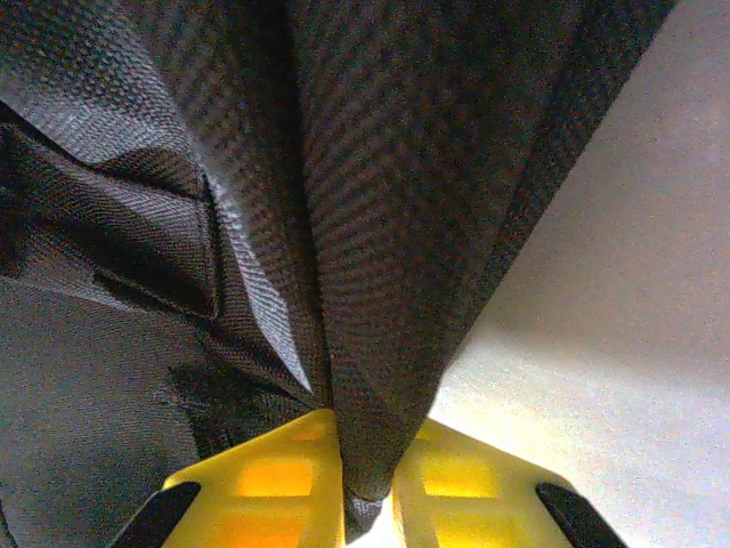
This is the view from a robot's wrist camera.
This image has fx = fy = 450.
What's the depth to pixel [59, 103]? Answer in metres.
0.094
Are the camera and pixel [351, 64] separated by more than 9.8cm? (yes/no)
no
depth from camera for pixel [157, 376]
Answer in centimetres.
13.5
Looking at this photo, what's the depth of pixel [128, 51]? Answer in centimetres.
8.0
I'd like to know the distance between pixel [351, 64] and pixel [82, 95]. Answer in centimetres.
7.5
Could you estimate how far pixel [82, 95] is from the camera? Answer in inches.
3.6
